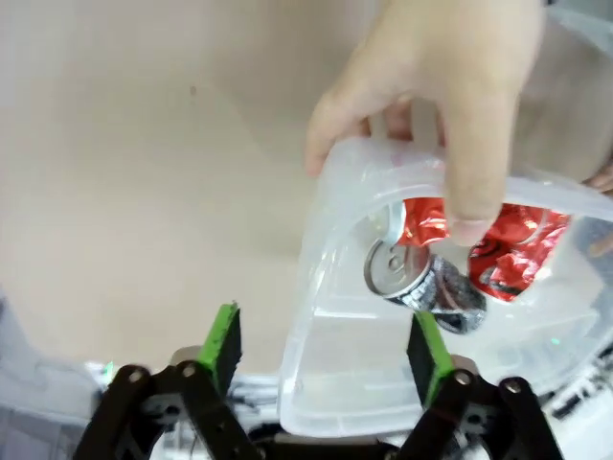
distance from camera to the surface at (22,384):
75.7 inches
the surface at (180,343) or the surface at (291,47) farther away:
The surface at (180,343)
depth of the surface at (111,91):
10.4 inches
